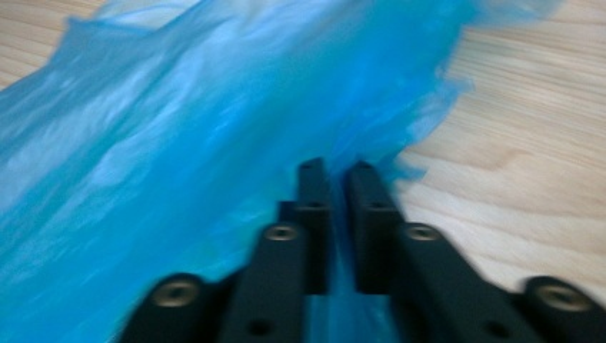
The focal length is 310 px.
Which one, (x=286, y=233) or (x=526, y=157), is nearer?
(x=286, y=233)

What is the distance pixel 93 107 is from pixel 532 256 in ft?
0.547

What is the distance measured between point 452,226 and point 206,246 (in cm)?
8.3

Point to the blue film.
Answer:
(179,156)

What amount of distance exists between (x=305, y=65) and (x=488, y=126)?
7.9 cm

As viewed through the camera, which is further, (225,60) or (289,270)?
(225,60)

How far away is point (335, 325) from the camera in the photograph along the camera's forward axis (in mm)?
79

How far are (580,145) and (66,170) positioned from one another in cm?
19.0

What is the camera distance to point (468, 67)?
5.46 inches

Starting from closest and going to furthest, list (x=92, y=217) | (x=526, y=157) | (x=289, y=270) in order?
(x=289, y=270)
(x=92, y=217)
(x=526, y=157)

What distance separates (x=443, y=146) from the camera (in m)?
0.123

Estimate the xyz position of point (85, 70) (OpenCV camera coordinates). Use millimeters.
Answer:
(-93, -43, 132)

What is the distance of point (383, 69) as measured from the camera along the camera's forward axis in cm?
12.2

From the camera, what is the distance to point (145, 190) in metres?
0.098

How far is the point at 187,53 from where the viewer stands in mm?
137

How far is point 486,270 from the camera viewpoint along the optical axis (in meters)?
0.102

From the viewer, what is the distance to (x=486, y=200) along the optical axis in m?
0.113

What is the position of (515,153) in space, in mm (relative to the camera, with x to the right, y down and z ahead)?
(83, -7, 121)
